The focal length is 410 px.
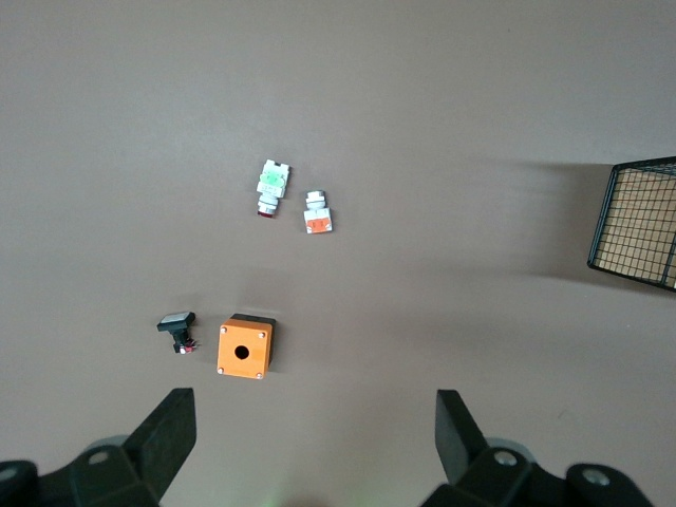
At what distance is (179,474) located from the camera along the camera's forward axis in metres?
0.713

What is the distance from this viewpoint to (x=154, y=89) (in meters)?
0.619

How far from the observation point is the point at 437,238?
24.89 inches

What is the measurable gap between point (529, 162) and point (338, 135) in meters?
0.289

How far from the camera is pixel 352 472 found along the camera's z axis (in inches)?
27.41

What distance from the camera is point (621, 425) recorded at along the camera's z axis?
0.662 m

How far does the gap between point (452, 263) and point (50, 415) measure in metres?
0.733

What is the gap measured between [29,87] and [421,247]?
0.655 metres

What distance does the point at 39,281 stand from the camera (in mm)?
671

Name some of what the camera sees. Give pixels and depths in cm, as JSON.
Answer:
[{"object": "orange box", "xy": [245, 348], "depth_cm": 62.1}]

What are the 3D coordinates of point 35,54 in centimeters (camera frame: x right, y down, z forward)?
(-46.5, -31.0, 61.9)

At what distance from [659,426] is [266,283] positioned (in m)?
0.676

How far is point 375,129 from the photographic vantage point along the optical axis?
2.012ft

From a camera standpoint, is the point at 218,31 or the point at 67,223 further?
the point at 67,223

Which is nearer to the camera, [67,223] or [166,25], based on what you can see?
[166,25]

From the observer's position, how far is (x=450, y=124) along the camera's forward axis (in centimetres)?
60.7

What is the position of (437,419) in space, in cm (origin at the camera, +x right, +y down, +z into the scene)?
(3.5, 5.9, 14.8)
